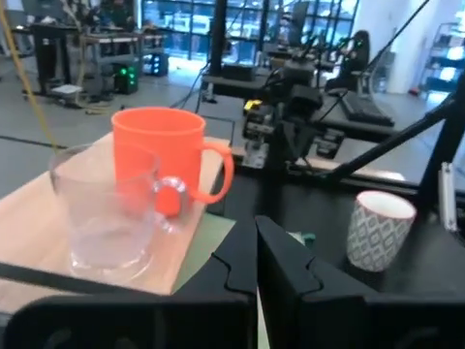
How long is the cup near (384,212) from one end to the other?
12.8 centimetres
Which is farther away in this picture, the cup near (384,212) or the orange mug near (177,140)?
the cup
